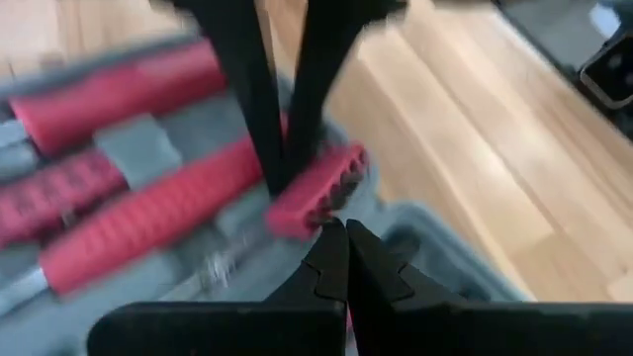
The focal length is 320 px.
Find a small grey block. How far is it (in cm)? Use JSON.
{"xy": [135, 143], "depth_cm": 12.8}
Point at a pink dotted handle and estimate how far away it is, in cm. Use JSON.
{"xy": [168, 80], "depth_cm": 14.2}
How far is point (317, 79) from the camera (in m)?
0.105
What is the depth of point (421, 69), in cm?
23.5
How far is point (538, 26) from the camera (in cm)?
32.5
